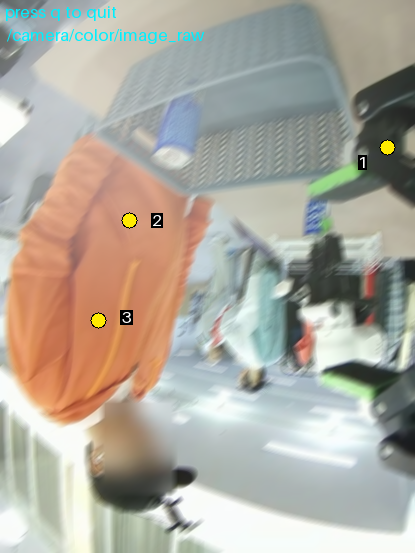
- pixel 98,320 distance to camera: 58 cm.
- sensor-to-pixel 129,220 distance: 63 cm.
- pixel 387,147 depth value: 9 cm.
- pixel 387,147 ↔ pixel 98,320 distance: 59 cm.
